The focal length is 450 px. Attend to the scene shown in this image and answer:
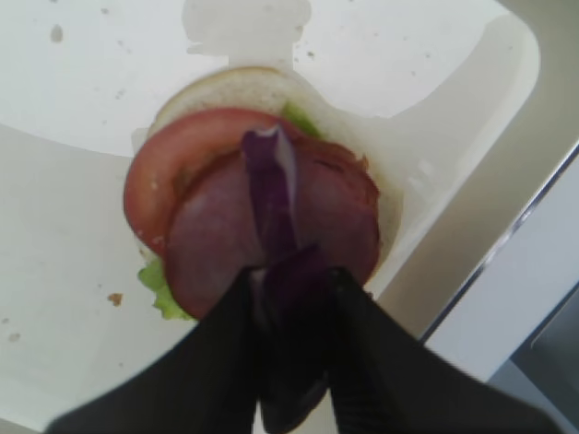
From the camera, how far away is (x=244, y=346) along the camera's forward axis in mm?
84

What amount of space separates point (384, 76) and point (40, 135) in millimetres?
114

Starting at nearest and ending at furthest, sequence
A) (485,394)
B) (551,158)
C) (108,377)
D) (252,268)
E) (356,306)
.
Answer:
(485,394), (356,306), (252,268), (551,158), (108,377)

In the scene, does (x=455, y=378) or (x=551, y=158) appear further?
(x=551, y=158)

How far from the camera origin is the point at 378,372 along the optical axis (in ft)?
0.23

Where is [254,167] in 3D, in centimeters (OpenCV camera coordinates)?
(-0.8, -1.2, 10.9)

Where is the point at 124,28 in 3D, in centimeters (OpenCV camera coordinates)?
(-5.0, -5.7, 13.6)

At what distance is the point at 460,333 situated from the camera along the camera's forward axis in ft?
0.64

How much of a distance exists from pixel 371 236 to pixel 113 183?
0.09m

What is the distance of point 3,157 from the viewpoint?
0.15 metres

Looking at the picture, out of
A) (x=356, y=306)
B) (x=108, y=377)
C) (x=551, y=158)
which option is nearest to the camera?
(x=356, y=306)

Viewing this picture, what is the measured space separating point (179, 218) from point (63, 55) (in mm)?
65

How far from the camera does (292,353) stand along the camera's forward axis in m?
0.10

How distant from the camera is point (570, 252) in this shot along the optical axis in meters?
0.18

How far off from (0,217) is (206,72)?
8.8cm

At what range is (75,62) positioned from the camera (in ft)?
0.46

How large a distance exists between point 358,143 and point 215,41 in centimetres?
5.8

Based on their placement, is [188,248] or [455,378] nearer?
[455,378]

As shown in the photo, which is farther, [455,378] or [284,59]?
[284,59]

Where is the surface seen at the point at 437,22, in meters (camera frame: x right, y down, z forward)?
(0.047, -0.062, 0.142)

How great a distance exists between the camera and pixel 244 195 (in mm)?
123

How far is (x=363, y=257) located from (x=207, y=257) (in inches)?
1.81

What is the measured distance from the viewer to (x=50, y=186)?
0.15m
